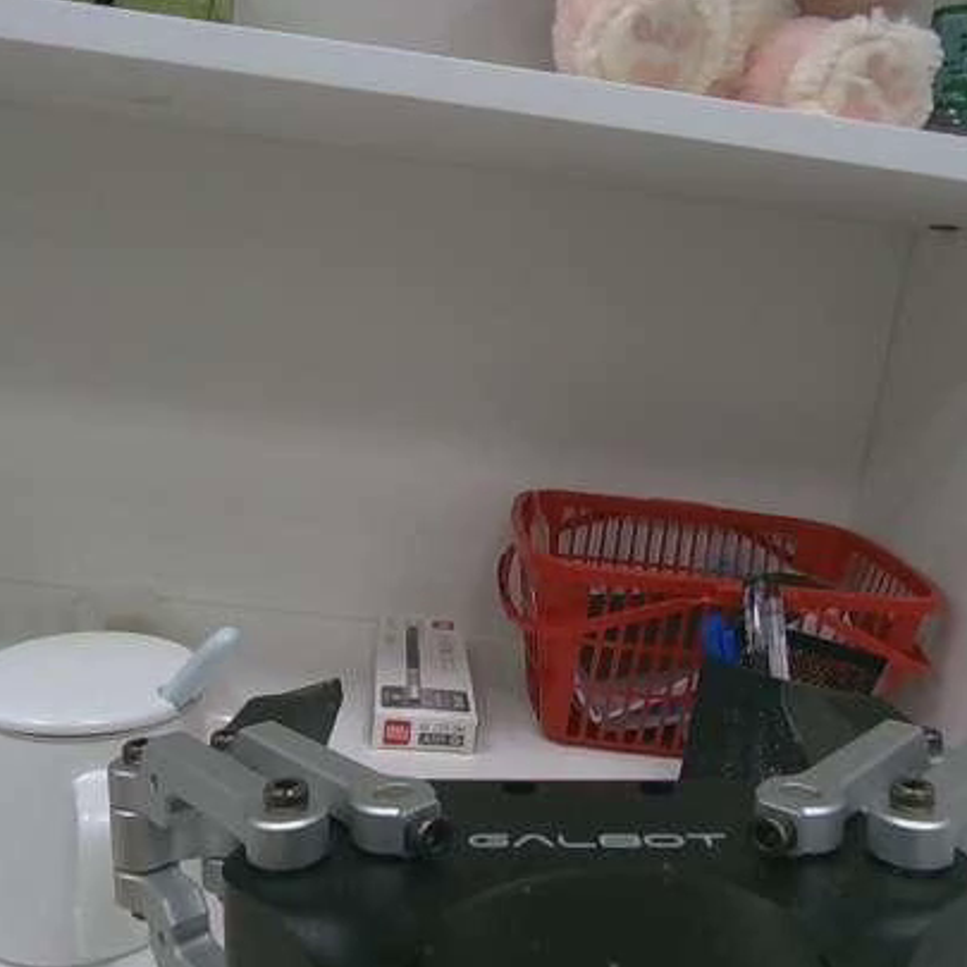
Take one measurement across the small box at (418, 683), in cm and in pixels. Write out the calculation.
Physical size ≈ 5.4 cm
Edge pixels: (376, 681), (471, 687)
Size in pixels = √((471 - 376)² + (687 - 681)²) = 95 px
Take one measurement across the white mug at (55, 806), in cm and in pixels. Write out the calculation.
Physical size ≈ 11.6 cm
Edge pixels: (30, 966), (83, 633)
Size in pixels = √((83 - 30)² + (966 - 633)²) = 337 px
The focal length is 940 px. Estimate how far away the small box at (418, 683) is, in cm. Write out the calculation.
Distance = focal length · physical size / size in pixels = 940 · 5.4 / 95 = 53.4 cm
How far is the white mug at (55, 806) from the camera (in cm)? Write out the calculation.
Distance = focal length · physical size / size in pixels = 940 · 11.6 / 337 = 32.4 cm
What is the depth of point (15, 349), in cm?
60.6
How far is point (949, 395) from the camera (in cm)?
55.6
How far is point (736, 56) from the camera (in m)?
0.46
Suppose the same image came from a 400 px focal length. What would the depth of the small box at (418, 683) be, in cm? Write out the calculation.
Distance = focal length · physical size / size in pixels = 400 · 5.4 / 95 = 22.7 cm
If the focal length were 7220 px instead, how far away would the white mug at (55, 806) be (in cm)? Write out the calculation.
Distance = focal length · physical size / size in pixels = 7220 · 11.6 / 337 = 248.5 cm
